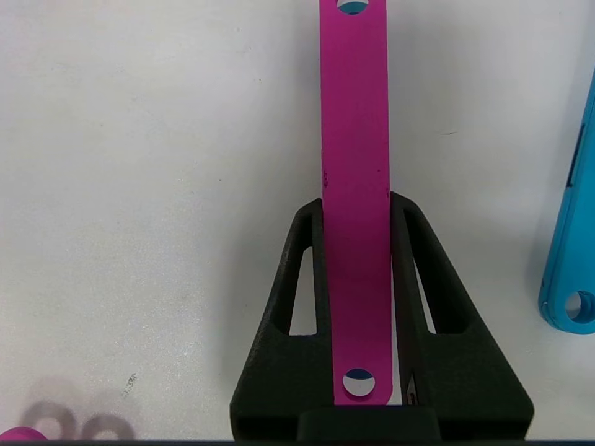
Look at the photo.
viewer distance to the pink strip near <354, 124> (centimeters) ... 11.3
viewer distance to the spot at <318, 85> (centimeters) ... 13.0
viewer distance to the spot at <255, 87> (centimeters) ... 13.2
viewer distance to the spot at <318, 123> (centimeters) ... 13.0
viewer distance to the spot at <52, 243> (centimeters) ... 13.7
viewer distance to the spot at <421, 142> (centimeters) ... 12.7
